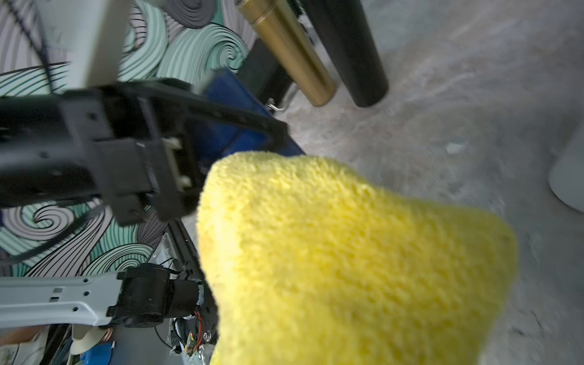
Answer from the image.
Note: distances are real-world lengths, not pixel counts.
Q: Measure point (262, 71) to point (269, 19), straight line.
A: That's roughly 22.8 cm.
Q: Say which is more distant from the camera: point (364, 101) or point (262, 71).
A: The more distant is point (262, 71).
Q: Can you tell how much farther the camera is from point (345, 92) than from point (65, 106)?
A: 33.5 cm, approximately.
Q: What's the depth of point (269, 19) in this frame?
A: It's about 30.7 cm away.
Q: How much distance separates the camera from point (170, 37)?
A: 52.4 cm or so.
Q: In this picture, how far from the camera is point (76, 133)?
A: I'd estimate 8.7 cm.
Q: how far between point (76, 133) and point (345, 92)
A: About 41.1 cm, straight-line.
